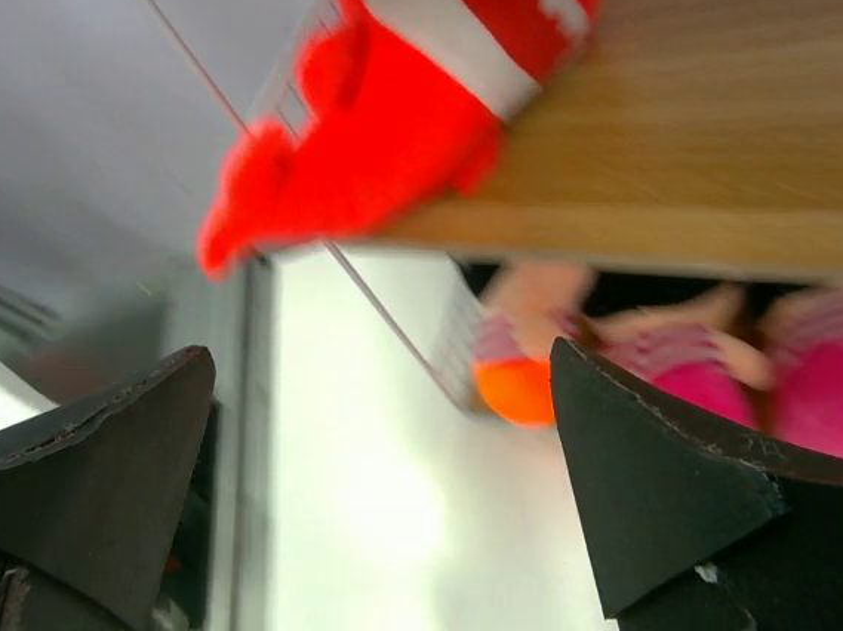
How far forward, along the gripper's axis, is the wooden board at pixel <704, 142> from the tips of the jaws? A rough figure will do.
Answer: The wooden board at pixel <704, 142> lies ahead of the gripper tips, along the gripper axis, by 10 cm.
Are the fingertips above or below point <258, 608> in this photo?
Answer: In the photo, the fingertips are above point <258, 608>.
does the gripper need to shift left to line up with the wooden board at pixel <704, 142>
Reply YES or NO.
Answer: NO
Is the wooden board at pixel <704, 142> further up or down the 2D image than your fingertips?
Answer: In the 2D image, the wooden board at pixel <704, 142> appears further up.
